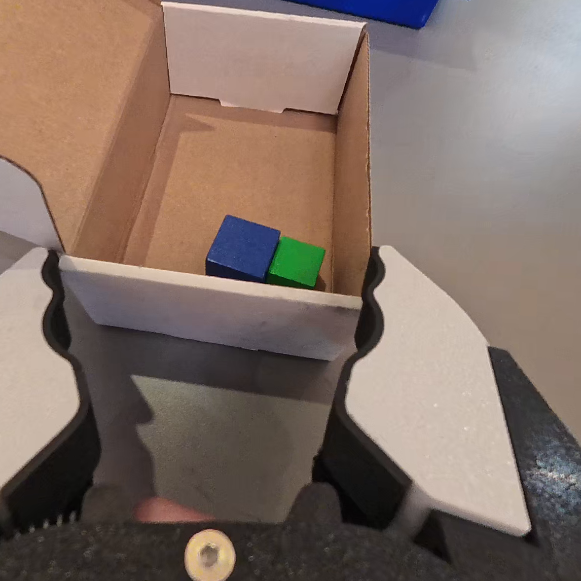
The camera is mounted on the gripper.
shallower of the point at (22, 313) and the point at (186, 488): point at (22, 313)
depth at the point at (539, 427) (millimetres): 79
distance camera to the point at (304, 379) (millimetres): 175
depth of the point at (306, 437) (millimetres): 166
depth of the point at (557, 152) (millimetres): 262
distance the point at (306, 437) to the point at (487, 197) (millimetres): 161
